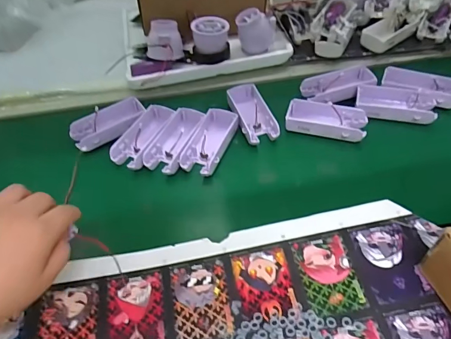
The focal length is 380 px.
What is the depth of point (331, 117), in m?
0.525
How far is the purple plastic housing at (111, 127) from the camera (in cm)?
55.9
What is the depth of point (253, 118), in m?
0.549
